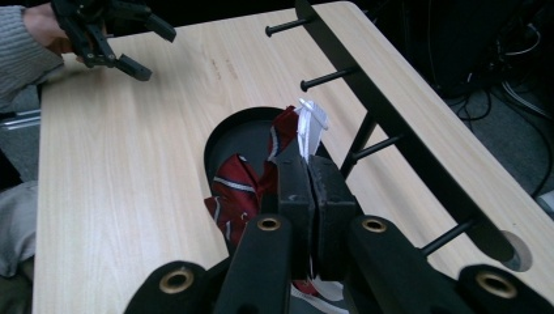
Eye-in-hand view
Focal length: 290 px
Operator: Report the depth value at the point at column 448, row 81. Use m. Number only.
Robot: 1.302
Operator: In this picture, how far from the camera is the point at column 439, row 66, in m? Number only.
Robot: 1.303
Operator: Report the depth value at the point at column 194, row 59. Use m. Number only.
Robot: 0.490
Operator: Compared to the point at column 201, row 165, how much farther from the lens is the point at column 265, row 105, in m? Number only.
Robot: 0.062
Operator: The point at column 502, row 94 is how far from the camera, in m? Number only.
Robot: 1.457
